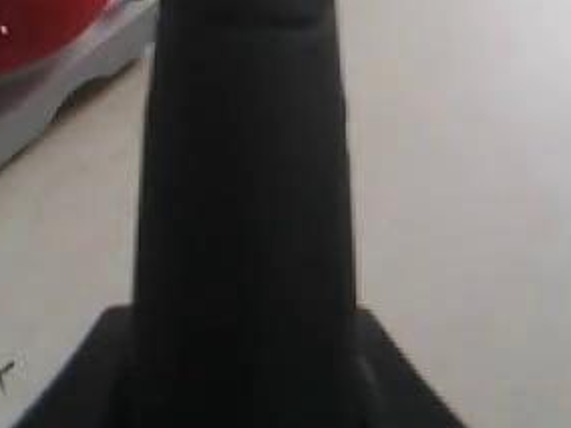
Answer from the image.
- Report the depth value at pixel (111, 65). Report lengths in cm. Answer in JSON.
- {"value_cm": 32.0}
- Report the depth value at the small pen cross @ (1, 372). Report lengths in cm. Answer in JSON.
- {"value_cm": 27.7}
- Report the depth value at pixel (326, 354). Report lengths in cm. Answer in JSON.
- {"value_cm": 8.9}
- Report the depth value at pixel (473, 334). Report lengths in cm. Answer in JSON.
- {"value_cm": 29.9}
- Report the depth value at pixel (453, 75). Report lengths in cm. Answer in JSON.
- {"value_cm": 35.0}
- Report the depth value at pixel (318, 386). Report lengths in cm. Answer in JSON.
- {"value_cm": 8.7}
